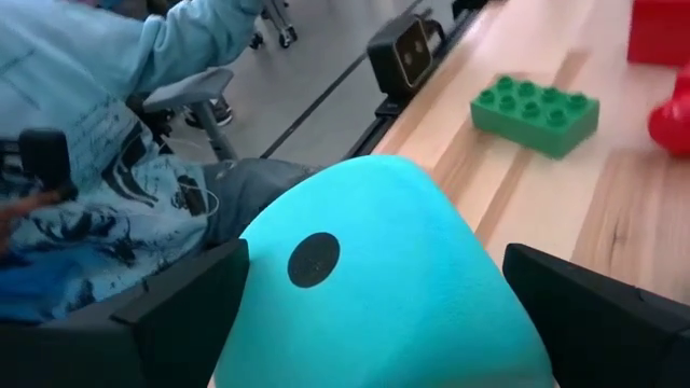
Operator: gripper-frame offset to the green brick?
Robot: Right by 9.6 centimetres / up by 3.1 centimetres / forward by 10.6 centimetres
